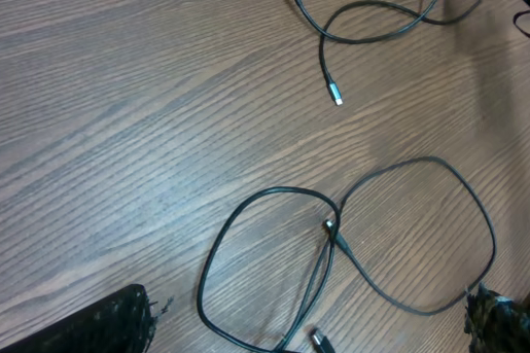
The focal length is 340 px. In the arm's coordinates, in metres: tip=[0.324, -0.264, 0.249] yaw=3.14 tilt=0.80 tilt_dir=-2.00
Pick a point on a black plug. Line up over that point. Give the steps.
Black plug: at (324, 348)
Spot straight below the gripper: (209, 282)
Offset right in the picture ≈ 0.120 m
Offset up in the picture ≈ -0.067 m
Picture right, in the arm's axes = (cos(yaw), sin(yaw)) = (cos(3.14), sin(3.14)) = (-1.000, 0.002)
Picture up, in the arm's axes = (-sin(yaw), cos(yaw)) = (-0.002, -1.000)
Move = offset right · picture right + offset up · picture up = 0.120 · (-1.000, 0.002) + (-0.067) · (-0.002, -1.000) = (-0.120, 0.067) m
New position = tip + move = (0.324, -0.264) + (-0.120, 0.067) = (0.204, -0.197) m
Length of the move = √((-0.120)² + 0.067²) = 0.137 m
Lined up to begin with (within 0.02 m)? 0.137 ≥ 0.02, so no
